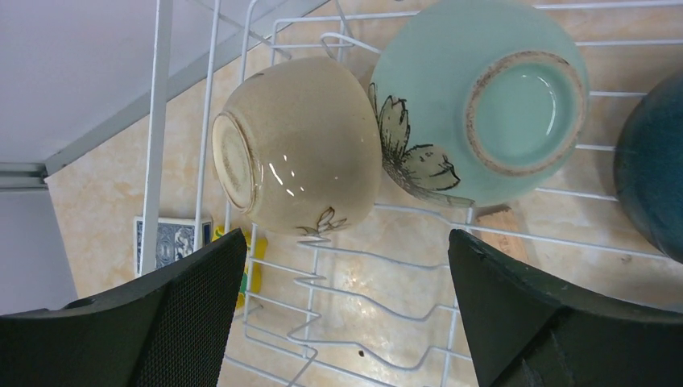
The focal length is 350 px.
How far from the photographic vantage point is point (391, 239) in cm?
27.9

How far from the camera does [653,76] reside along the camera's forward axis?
21.3cm

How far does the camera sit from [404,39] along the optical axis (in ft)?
0.580

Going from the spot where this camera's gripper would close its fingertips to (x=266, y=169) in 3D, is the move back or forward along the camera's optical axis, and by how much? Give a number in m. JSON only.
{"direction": "forward", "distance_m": 0.030}

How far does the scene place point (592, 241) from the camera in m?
0.229

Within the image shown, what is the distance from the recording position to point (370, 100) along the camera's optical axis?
0.194m

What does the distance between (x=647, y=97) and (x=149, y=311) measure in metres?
0.248

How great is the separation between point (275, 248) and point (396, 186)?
126mm

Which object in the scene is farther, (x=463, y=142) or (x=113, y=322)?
(x=463, y=142)

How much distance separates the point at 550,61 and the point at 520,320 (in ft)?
0.352

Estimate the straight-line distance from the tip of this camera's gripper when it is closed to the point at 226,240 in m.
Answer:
0.049

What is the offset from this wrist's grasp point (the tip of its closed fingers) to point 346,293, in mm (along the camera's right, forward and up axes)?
(-1, 146, -66)

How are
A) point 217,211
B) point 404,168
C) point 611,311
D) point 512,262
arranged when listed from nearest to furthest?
point 611,311 → point 512,262 → point 404,168 → point 217,211

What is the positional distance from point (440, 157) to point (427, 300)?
0.148 meters

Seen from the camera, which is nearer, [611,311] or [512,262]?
[611,311]

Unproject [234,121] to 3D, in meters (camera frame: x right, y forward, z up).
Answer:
(-0.059, 0.183, 0.038)

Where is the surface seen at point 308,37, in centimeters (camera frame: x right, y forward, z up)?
(-3.4, 29.9, 13.4)

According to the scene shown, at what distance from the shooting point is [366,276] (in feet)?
0.945

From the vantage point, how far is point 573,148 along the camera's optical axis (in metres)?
0.154

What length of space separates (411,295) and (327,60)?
0.185 meters

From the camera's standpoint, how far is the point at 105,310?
2.60 inches

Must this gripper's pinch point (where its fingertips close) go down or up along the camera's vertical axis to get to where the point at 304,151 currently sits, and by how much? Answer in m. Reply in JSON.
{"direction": "up", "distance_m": 0.040}

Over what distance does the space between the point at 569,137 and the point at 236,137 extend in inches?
6.41

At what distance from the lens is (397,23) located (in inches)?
10.66

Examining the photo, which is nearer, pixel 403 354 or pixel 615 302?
pixel 615 302

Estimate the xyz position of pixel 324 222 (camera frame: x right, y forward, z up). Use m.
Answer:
(-0.013, 0.200, -0.017)

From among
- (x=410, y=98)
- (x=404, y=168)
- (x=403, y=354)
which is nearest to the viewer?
(x=410, y=98)
